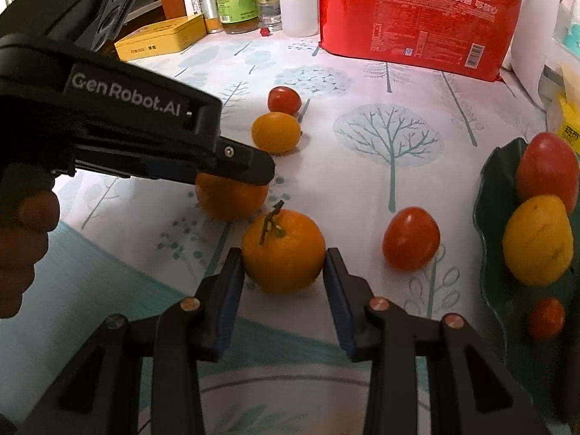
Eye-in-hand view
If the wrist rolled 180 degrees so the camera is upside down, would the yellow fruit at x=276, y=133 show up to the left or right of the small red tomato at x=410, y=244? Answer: right
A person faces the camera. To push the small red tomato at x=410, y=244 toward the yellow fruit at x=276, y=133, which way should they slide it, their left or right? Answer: right
